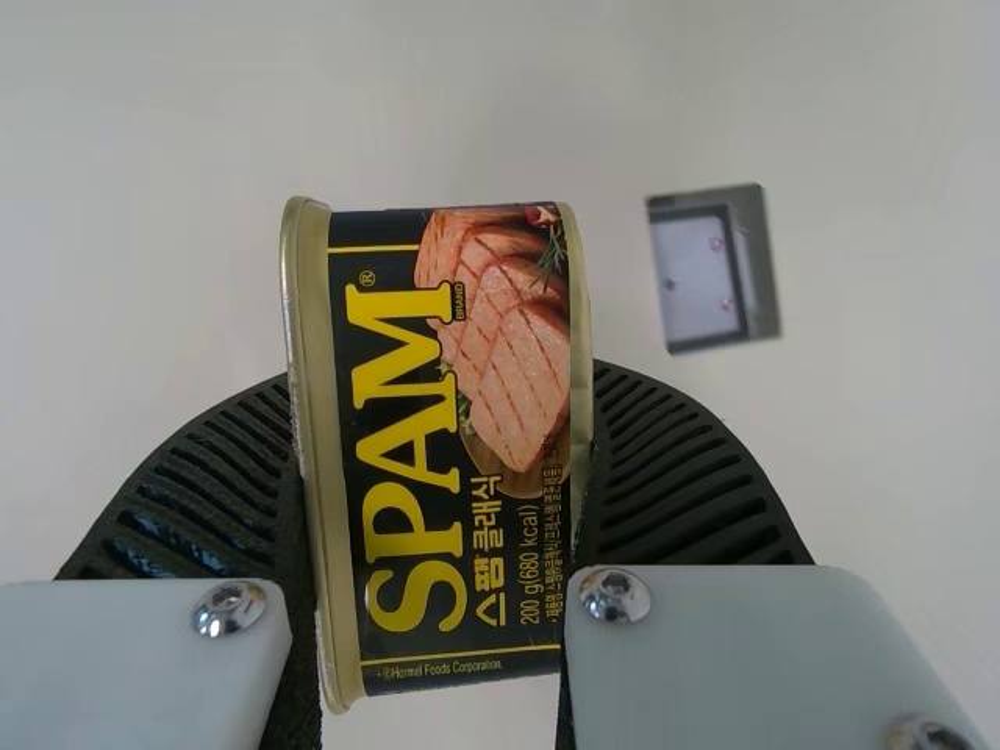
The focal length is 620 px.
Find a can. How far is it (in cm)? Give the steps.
Location: (452, 439)
Edges: (429, 210), (463, 683)
Size in the image = sqrt((463 - 429)^2 + (683 - 210)^2) = 474 px
Actual size: about 7.6 cm
Distance from the camera = focal length * actual size / size in the image = 620 * 7.6 / 474 = 9.9 cm
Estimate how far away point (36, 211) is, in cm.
18.8
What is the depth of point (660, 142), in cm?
23.3
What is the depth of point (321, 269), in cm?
8.9
